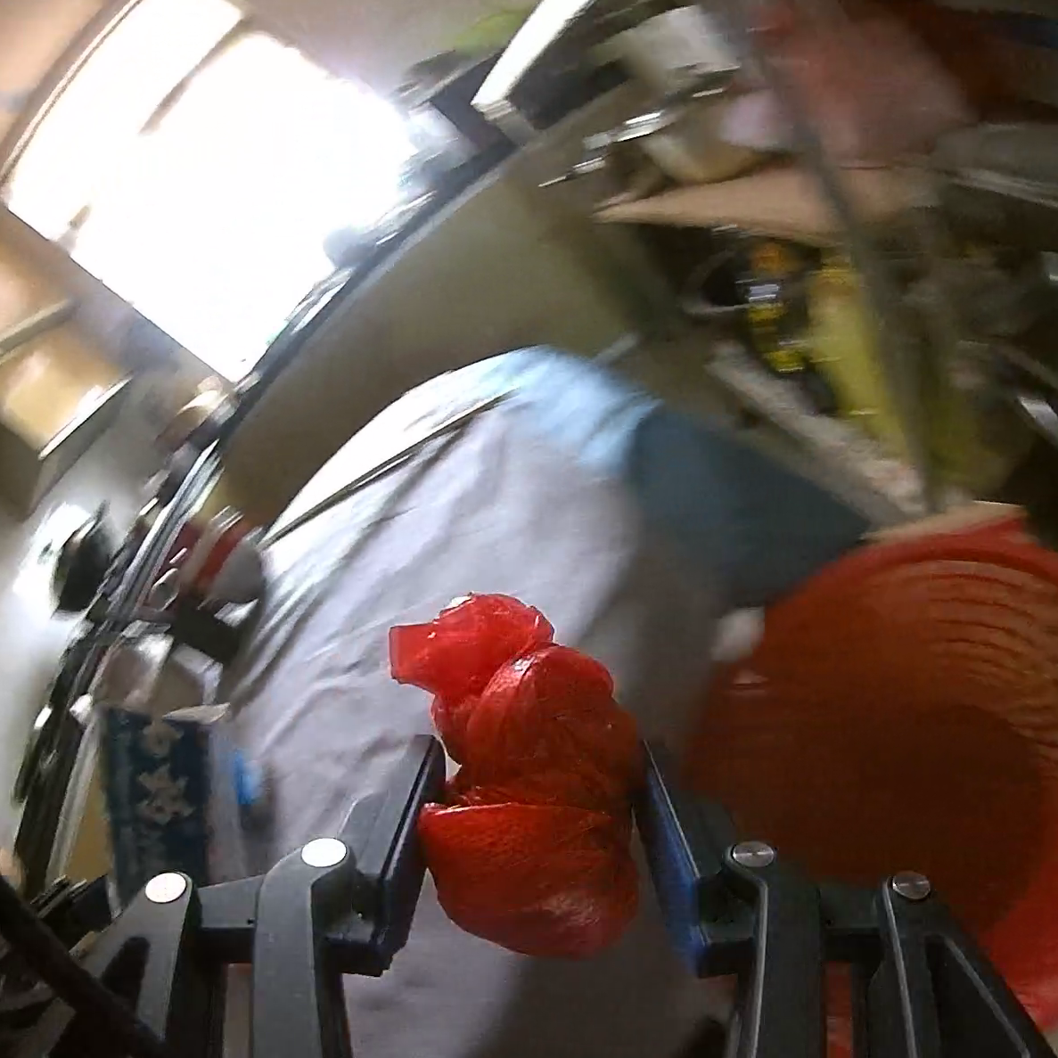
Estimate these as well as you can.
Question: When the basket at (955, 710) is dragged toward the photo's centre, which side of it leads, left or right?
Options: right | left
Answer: left

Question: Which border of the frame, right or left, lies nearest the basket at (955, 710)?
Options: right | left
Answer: right

